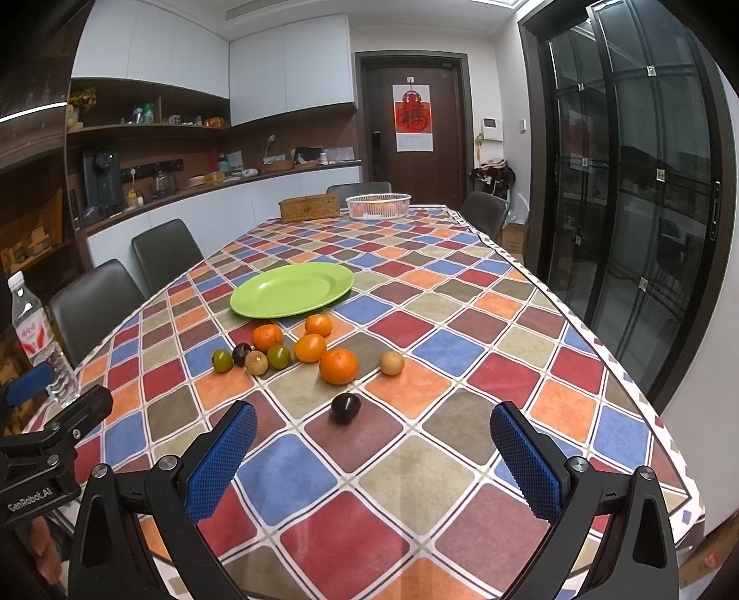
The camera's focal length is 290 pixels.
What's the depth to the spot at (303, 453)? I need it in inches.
approx. 8.6 inches

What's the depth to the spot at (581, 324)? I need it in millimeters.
approx. 343 millimeters

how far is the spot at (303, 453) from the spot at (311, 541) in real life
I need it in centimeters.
approx. 8.1 centimeters

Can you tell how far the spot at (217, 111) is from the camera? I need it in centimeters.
approx. 166.3 centimeters

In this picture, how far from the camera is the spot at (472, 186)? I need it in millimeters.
approx. 2224 millimeters

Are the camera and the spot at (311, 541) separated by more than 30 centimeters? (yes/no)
no

